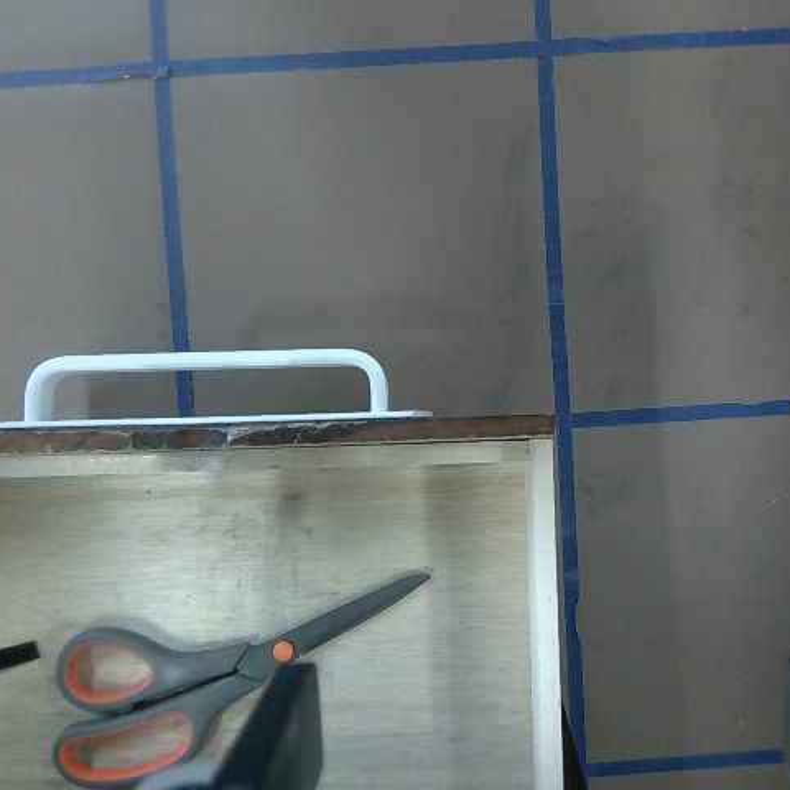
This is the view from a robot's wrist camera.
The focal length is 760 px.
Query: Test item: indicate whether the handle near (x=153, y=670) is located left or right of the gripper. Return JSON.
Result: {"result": "left"}
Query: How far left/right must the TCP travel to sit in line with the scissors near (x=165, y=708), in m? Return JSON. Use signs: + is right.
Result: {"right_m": -0.172}
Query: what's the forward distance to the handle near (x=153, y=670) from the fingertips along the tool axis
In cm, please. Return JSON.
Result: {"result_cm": 20.8}
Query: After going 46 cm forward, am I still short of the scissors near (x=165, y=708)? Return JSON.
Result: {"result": false}
